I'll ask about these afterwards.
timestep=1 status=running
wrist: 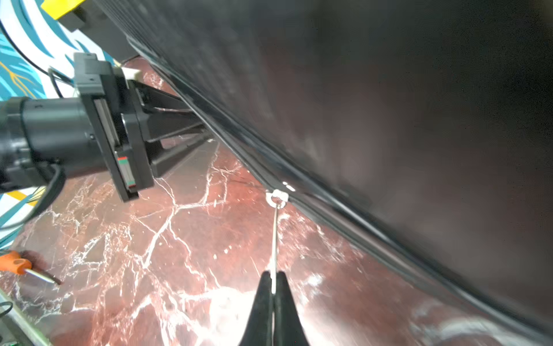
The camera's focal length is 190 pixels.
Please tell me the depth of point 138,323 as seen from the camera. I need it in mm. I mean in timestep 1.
About 229 mm.
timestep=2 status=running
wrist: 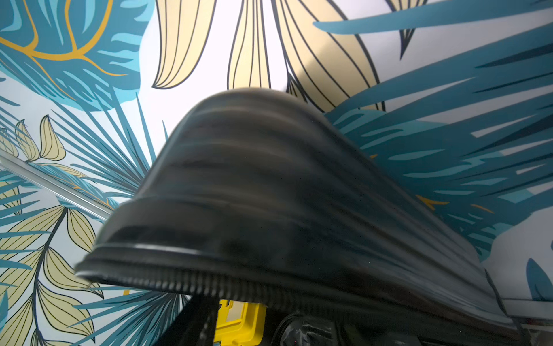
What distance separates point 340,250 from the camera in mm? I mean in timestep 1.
182 mm.
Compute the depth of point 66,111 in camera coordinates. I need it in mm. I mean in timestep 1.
The camera is 134 mm from point 66,111.
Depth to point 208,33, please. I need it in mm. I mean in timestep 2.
I'd estimate 188 mm.
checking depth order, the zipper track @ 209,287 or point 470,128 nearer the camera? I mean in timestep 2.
That's the zipper track @ 209,287.
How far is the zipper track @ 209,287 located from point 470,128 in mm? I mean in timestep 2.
Around 231 mm, point to point.
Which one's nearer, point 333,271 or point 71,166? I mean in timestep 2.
Should be point 333,271.
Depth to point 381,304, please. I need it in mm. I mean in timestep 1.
Somewhere near 158 mm.
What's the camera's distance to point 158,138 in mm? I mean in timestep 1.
I'd say 159 mm.
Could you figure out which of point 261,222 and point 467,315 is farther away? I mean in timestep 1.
I think point 261,222.
